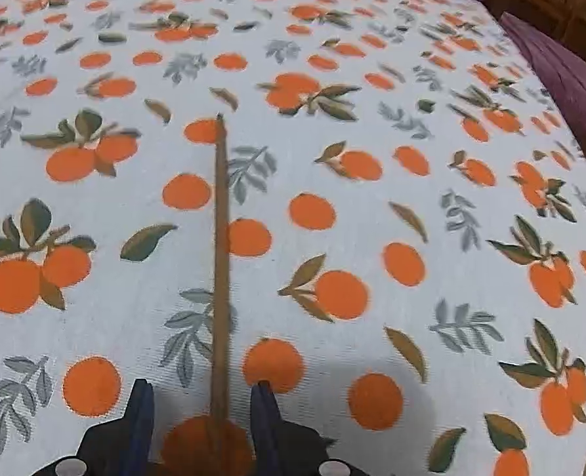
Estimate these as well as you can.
[request] For the spot at (284, 435) and the dark chopstick near (220, 270), which is farther from the camera?
[reply] I'd go with the dark chopstick near (220, 270).
[request] The spot at (149, 341) is how far from the camera?
[reply] I'd say 12.9 cm.
[request] How far is the spot at (200, 38) located from the dark chopstick near (220, 270)?
[reply] Approximately 19.0 cm.
[request] Where along the depth axis is the spot at (200, 38), counting from the camera?
[reply] The depth is 25.6 cm.
[request] What's the camera depth reading for the spot at (512, 351)?
[reply] It's 15.8 cm away.
